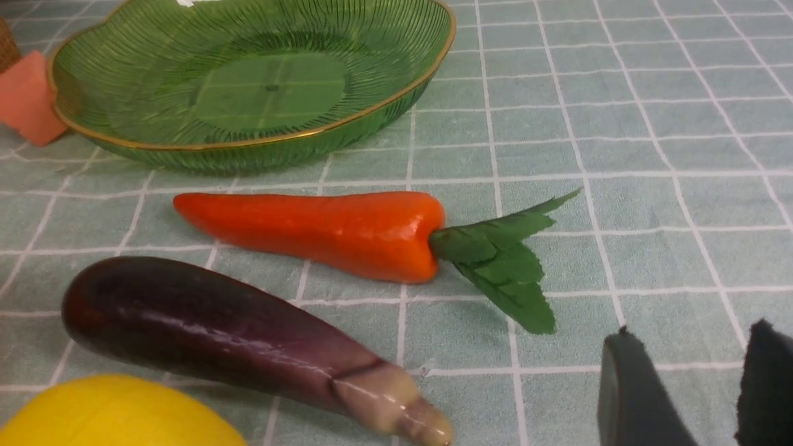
I need the length of the eggplant at column 159, row 313.
Answer: 14.7 centimetres
Give me the width of the eggplant at column 159, row 313, please.
Answer: 3.6 centimetres
